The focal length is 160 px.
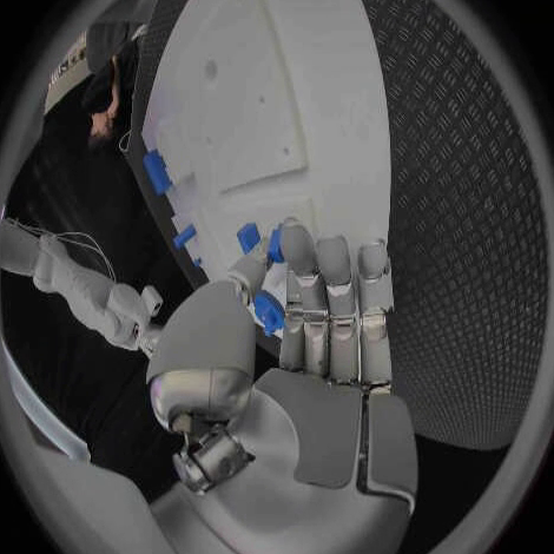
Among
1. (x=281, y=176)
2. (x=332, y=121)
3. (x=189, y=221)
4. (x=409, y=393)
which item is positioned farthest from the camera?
(x=189, y=221)

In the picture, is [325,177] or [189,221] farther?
[189,221]

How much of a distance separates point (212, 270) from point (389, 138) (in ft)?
0.99

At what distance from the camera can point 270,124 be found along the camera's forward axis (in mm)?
85

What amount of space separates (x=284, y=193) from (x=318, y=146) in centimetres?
4.1

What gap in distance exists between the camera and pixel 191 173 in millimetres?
171

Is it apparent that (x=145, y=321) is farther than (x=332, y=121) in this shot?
Yes

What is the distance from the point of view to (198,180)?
177 millimetres

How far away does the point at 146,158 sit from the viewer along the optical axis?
0.595 ft

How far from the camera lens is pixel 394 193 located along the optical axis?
75 mm

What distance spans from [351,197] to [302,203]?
1.32 inches

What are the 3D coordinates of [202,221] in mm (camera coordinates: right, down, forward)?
(-110, -66, 217)

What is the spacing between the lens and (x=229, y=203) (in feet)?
0.54

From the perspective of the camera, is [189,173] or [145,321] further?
[145,321]

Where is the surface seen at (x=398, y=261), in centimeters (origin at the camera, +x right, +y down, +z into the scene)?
(8.5, -0.9, 9.3)

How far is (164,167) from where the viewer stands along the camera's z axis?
198 millimetres

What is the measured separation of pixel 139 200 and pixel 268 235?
640 millimetres

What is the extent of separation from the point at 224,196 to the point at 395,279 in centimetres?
17.5

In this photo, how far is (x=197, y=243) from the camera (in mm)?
265

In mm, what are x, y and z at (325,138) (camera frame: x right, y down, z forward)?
(29, -66, 79)

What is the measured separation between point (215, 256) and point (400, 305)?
10.15 inches

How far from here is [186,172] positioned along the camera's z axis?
0.17 m

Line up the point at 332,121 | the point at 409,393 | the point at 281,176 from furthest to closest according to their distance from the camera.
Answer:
1. the point at 409,393
2. the point at 281,176
3. the point at 332,121
